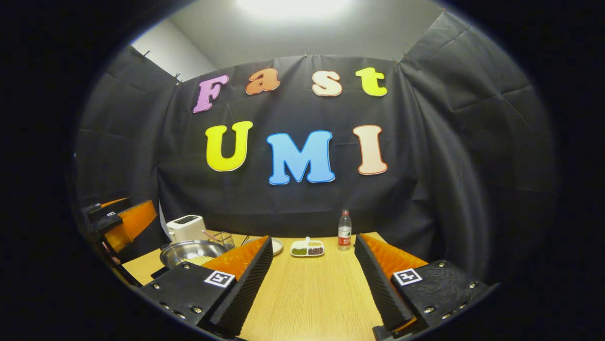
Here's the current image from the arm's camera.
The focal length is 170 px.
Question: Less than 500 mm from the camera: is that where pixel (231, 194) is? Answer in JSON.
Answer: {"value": false}

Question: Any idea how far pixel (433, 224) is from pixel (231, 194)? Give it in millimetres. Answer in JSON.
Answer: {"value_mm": 1191}

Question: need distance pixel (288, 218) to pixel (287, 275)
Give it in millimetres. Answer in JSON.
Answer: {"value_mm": 388}

